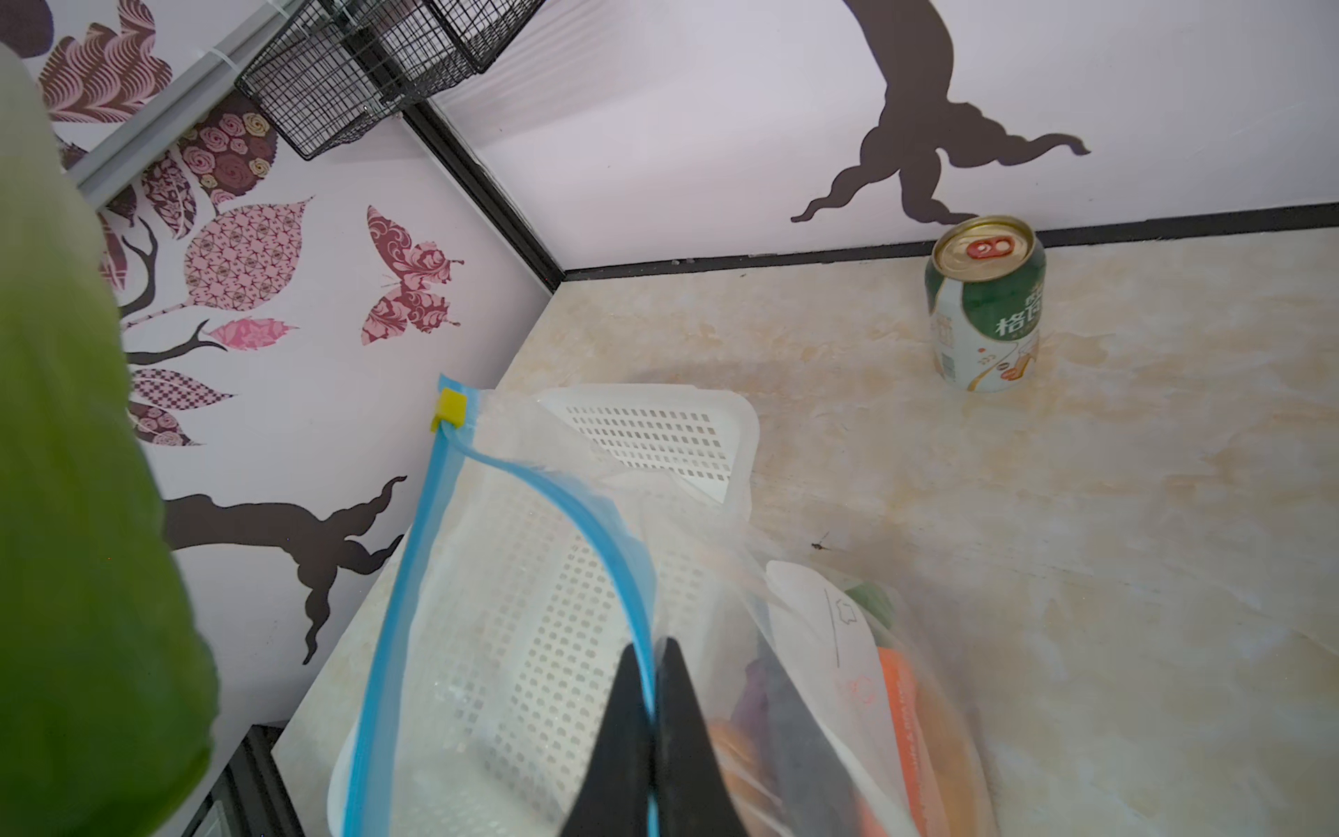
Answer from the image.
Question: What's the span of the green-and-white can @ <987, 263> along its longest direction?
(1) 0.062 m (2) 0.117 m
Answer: (2)

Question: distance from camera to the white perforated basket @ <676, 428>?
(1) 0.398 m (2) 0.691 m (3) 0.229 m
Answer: (1)

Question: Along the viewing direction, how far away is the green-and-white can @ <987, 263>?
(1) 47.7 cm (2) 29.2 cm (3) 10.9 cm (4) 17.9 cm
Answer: (2)

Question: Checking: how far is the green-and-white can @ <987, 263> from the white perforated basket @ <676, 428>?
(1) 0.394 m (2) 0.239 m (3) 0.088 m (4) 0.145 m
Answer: (2)

